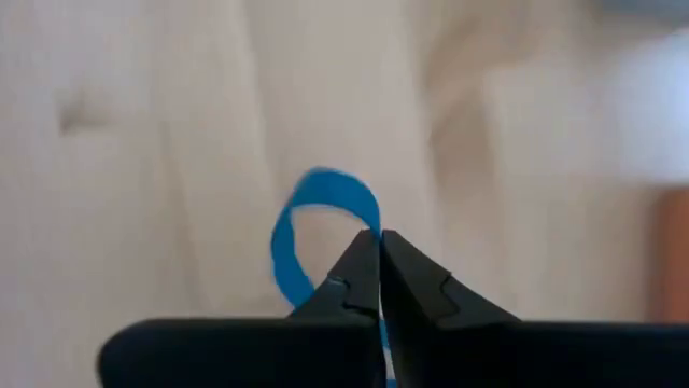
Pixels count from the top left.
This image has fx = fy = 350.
From the camera's viewpoint, the closer of pixel (255, 281) and pixel (553, 205) is pixel (255, 281).
From the look of it, pixel (571, 153) is 0.23 metres from the camera.
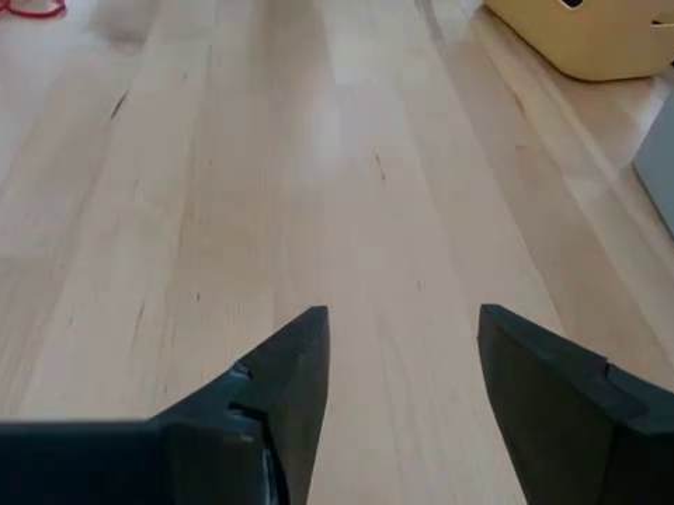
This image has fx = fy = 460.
From the camera's viewpoint, the closer of the yellow basket at (612, 34) and pixel (621, 199) is pixel (621, 199).
From the look of it, pixel (662, 234) is 0.27 metres from the camera.
